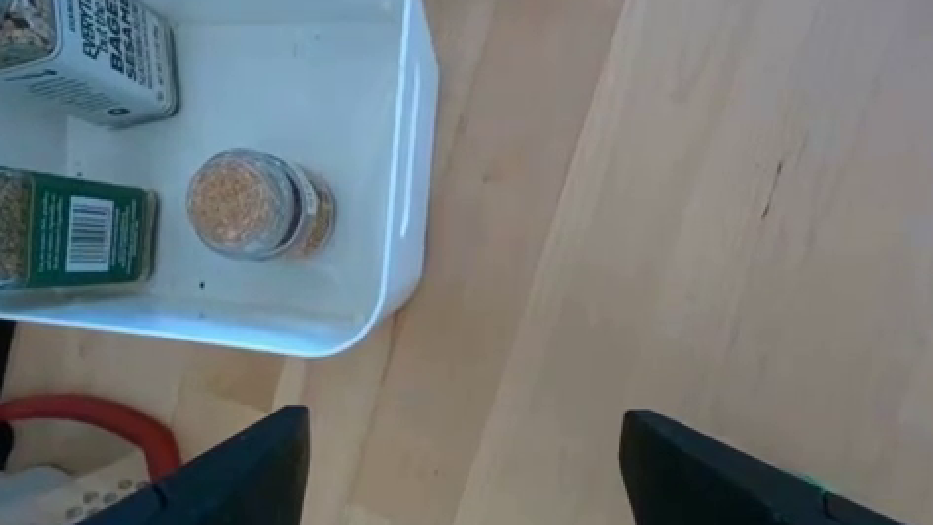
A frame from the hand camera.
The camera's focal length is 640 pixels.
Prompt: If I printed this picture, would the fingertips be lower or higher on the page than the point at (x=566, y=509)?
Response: higher

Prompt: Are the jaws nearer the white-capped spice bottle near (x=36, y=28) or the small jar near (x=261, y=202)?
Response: the small jar

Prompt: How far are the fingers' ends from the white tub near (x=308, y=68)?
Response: 216 mm

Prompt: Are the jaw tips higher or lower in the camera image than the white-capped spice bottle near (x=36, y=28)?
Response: lower

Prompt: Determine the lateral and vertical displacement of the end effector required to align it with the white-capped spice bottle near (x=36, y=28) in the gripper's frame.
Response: 133 mm to the left, 76 mm up

